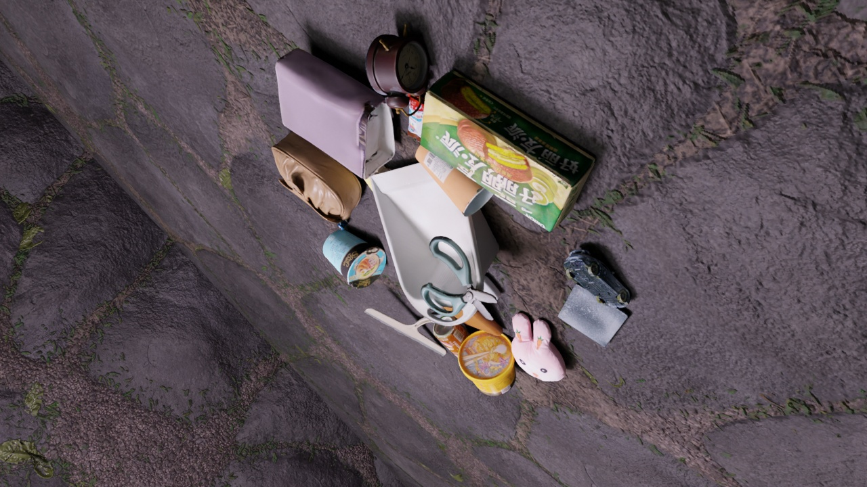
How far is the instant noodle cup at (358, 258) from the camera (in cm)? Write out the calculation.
Opposite edges: (331, 232), (374, 280)
Real size ≈ 14.8 cm
Size in the image = √((374 - 331)² + (280 - 232)²) = 64 px
Focal length ≈ 620 px
Depth = focal length × real size / size in the image = 620 × 14.8 / 64 = 143.4 cm
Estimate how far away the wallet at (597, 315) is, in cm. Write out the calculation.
Opposite edges: (565, 300), (617, 331)
Real size ≈ 10.0 cm
Size in the image = √((617 - 565)² + (331 - 300)²) = 61 px
Depth = focal length × real size / size in the image = 620 × 10.0 / 61 = 101.6 cm
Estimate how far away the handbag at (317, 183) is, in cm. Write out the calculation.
Opposite edges: (274, 145), (354, 208)
Real size ≈ 20.9 cm
Size in the image = √((354 - 274)² + (208 - 145)²) = 102 px
Depth = focal length × real size / size in the image = 620 × 20.9 / 102 = 127.0 cm
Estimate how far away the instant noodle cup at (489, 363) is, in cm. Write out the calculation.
Opposite edges: (486, 332), (486, 395)
Real size ≈ 13.5 cm
Size in the image = 395 - 332 = 63 px
Depth = focal length × real size / size in the image = 620 × 13.5 / 63 = 132.9 cm
